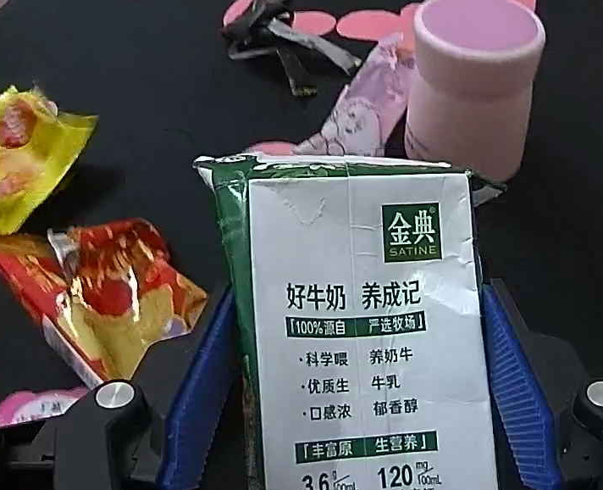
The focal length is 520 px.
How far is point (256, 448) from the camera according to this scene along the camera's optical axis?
0.321 ft

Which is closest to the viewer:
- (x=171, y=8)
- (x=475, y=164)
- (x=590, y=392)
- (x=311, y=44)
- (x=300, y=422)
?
(x=590, y=392)

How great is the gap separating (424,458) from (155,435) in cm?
5.2

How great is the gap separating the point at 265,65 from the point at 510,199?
0.154 metres

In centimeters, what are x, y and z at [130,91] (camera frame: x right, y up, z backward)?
(-10.1, 8.5, -28.4)

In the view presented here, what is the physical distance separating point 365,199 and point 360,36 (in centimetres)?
20.9

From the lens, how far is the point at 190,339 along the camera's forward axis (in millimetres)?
99

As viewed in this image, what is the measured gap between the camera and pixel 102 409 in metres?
0.078

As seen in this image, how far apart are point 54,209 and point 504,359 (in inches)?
8.42

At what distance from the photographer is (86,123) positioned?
9.14 inches

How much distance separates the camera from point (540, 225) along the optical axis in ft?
0.624

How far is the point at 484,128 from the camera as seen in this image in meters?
0.184

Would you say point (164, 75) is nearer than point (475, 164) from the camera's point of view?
No

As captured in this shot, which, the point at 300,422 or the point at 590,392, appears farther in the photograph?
the point at 300,422

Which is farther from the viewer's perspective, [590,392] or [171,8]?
[171,8]

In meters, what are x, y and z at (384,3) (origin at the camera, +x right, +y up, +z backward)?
(0.051, 0.151, -0.303)

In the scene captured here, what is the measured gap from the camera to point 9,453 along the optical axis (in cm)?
7.3

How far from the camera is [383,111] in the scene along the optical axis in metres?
0.222

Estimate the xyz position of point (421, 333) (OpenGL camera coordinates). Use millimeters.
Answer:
(24, -18, -104)

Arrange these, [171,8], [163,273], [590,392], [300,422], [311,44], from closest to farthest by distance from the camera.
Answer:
[590,392] < [300,422] < [163,273] < [311,44] < [171,8]

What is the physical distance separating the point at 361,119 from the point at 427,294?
0.120 metres

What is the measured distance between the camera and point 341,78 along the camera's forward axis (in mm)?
262
